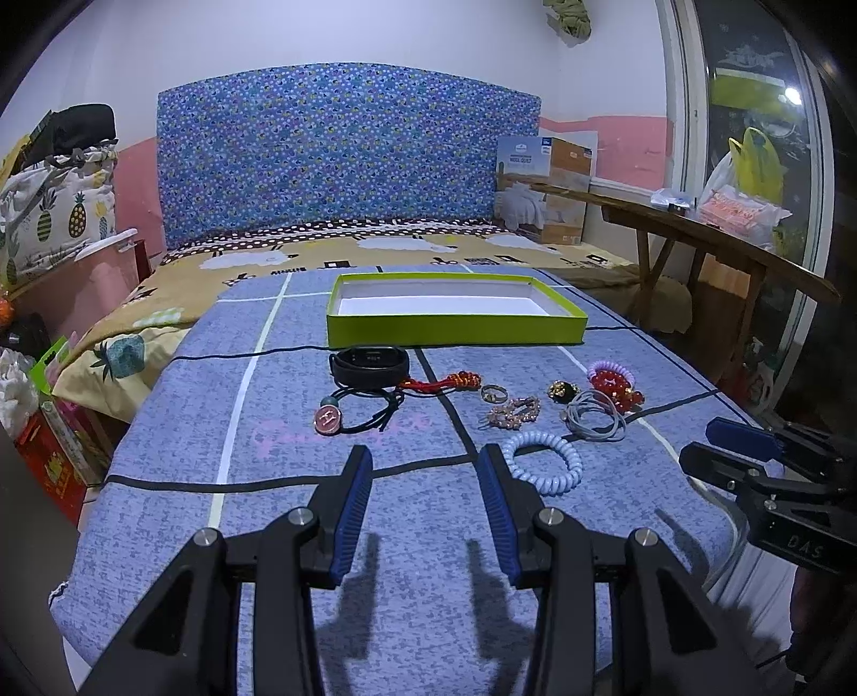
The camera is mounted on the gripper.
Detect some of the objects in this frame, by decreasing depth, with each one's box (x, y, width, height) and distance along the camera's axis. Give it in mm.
- cardboard box: [494, 137, 98, 108], 1287 mm
- red braided bracelet: [398, 370, 84, 24], 258 mm
- silver ring: [480, 384, 29, 20], 257 mm
- red beaded hair tie: [589, 363, 56, 51], 252 mm
- black smart band: [329, 347, 80, 44], 247 mm
- black cord bracelet: [314, 387, 90, 48], 214 mm
- light blue coil bracelet: [501, 431, 81, 65], 174 mm

